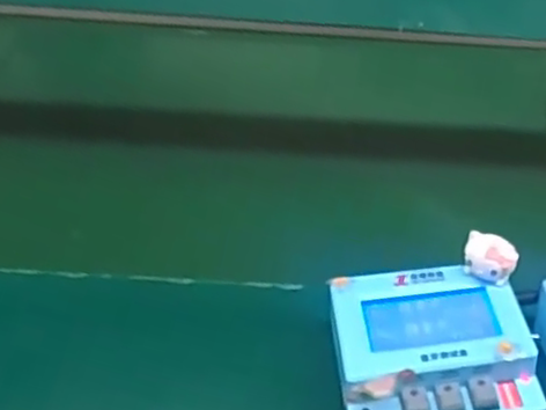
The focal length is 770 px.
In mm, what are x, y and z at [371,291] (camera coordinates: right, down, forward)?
(55, 48, 424)

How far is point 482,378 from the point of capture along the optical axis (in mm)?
377

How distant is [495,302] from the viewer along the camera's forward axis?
40.6 centimetres

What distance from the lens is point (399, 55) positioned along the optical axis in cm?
97.8

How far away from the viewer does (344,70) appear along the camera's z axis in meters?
1.054

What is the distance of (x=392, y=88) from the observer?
3.306 feet

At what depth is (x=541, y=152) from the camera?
64.5 centimetres

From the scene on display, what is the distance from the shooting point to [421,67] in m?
0.977

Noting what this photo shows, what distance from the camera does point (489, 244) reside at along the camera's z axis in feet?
1.335

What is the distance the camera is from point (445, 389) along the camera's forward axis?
376mm
